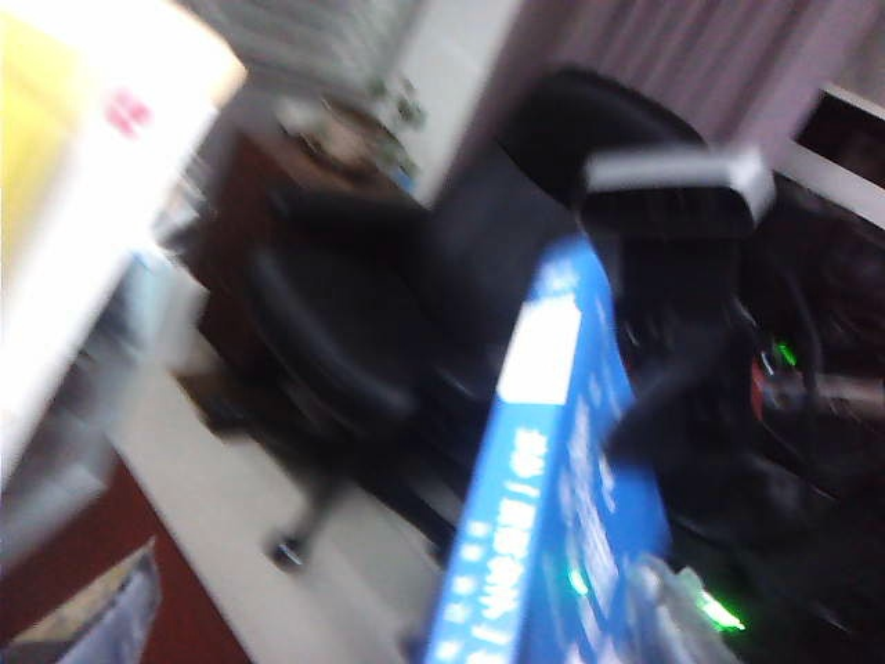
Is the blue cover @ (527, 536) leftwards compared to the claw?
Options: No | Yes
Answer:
No
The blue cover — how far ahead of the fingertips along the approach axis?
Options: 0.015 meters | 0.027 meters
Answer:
0.027 meters
